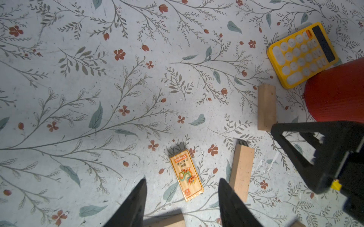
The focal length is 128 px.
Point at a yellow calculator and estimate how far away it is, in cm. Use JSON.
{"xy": [301, 55], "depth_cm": 24.6}
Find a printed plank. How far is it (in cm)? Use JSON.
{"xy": [186, 175], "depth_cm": 17.7}
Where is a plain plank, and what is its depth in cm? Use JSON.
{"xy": [241, 172], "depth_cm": 19.2}
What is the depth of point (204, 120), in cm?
20.6
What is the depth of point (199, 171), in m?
0.195
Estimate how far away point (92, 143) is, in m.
0.170
